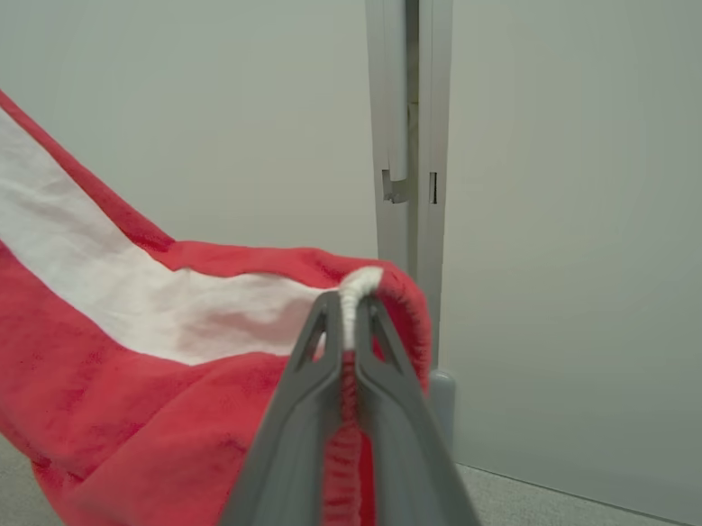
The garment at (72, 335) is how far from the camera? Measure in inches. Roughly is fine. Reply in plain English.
I'd say 6 inches.
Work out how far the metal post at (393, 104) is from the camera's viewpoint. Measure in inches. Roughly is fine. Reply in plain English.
The camera is 19 inches from the metal post at (393, 104).
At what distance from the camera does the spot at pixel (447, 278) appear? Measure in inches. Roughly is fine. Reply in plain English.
Looks like 21 inches.
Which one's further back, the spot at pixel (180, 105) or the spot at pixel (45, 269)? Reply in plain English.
It would be the spot at pixel (180, 105).
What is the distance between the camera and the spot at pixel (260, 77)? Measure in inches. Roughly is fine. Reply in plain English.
About 20 inches from the camera.
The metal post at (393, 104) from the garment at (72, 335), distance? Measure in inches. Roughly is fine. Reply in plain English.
The distance is about 16 inches.
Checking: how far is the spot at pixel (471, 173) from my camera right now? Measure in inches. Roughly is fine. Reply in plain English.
18 inches or so.
